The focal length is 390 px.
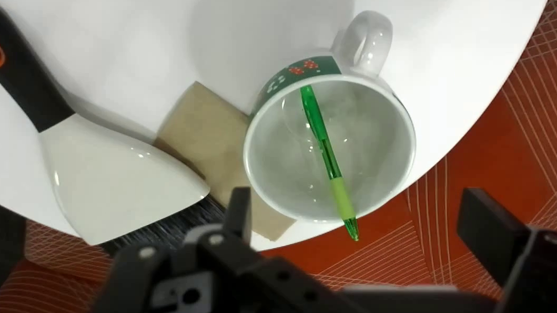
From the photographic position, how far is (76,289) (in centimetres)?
81.8

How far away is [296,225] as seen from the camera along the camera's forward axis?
0.416 metres

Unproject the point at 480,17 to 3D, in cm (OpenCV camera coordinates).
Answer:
(16.1, -11.1, 30.7)

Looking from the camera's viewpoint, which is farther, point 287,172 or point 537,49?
point 537,49

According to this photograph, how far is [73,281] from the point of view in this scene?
826mm

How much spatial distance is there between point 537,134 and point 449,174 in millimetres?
156

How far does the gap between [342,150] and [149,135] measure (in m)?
0.176

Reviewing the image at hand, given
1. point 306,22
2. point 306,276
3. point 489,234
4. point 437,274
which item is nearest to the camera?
point 306,276

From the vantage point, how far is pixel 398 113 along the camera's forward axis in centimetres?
26.1

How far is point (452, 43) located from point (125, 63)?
26.9 cm

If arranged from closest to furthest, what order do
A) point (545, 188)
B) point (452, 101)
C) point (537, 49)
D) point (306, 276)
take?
point (306, 276)
point (452, 101)
point (537, 49)
point (545, 188)

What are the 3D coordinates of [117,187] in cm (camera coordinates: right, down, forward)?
(-14.7, 2.8, 35.4)

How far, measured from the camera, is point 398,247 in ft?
2.660

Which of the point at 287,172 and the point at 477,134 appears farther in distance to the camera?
the point at 477,134

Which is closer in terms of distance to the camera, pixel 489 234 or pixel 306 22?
pixel 489 234

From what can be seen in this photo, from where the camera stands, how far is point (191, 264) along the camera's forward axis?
0.368ft

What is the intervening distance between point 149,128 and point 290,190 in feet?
0.465

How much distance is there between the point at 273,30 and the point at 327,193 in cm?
14.0

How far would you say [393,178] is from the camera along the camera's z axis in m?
0.297

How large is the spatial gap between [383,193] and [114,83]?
24.0cm

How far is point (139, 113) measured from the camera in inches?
13.43

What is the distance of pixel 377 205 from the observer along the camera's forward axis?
30.4 centimetres

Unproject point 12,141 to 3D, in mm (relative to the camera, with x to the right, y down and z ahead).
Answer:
(-244, -14, 357)
